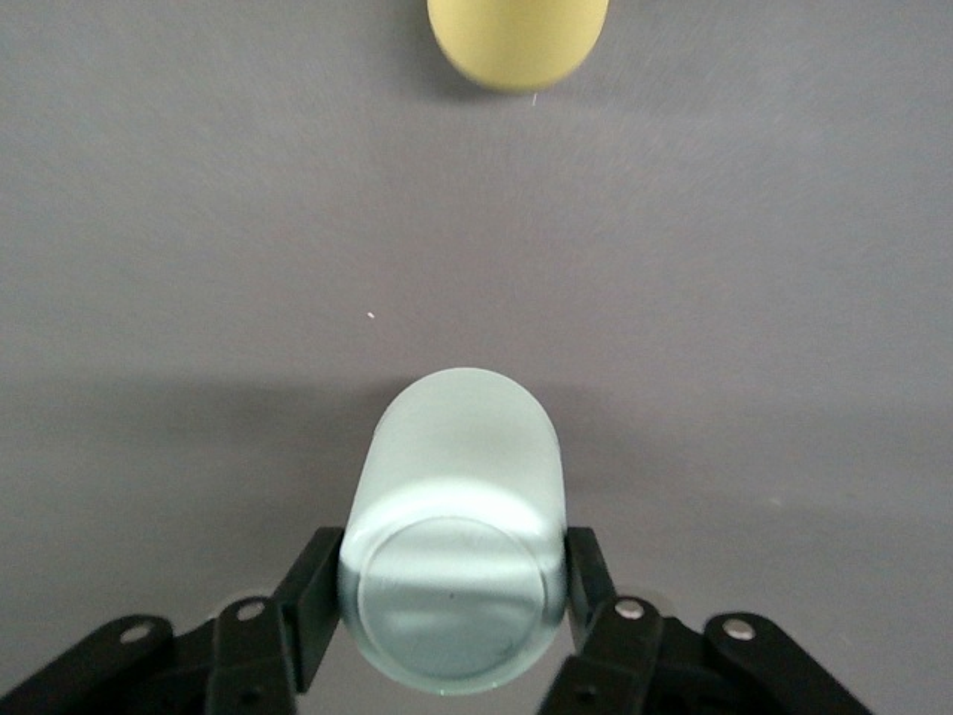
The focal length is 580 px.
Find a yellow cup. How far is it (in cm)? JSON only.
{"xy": [517, 39], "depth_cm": 20.9}
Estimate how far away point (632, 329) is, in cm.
26.9
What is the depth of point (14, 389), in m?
0.27
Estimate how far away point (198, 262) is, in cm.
26.4
